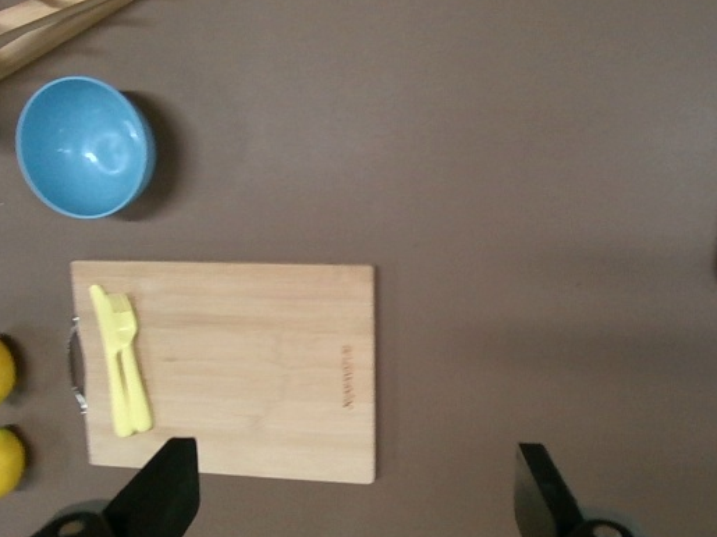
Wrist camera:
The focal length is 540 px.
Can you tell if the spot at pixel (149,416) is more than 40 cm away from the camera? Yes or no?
Yes.
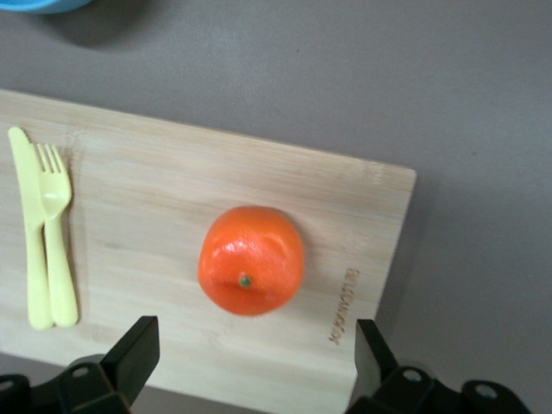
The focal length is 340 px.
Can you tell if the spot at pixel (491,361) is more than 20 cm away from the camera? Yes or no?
Yes.
